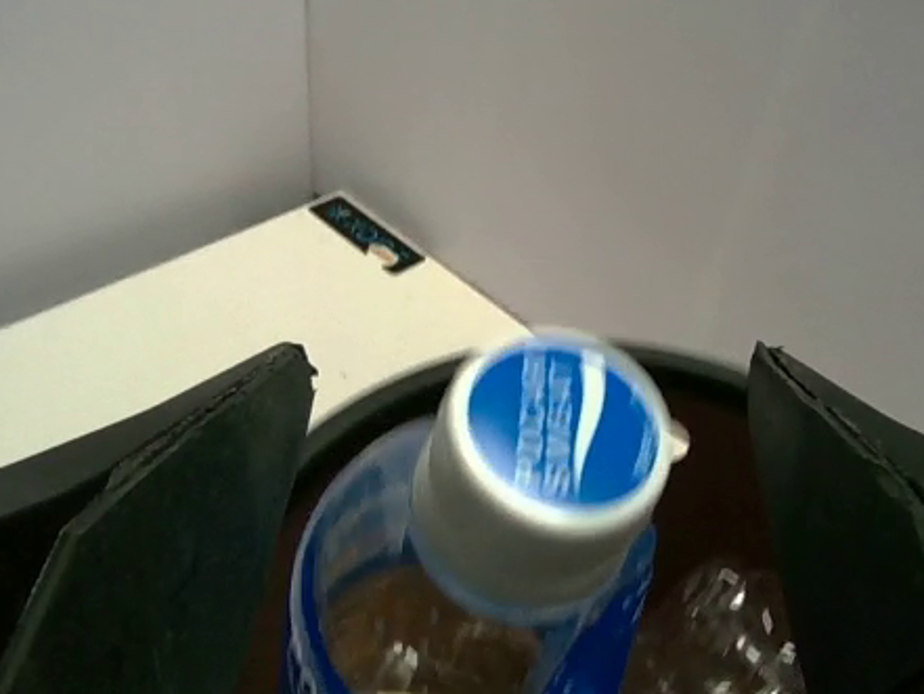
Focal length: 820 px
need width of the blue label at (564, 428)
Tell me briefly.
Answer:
My estimate is 2.3 centimetres.
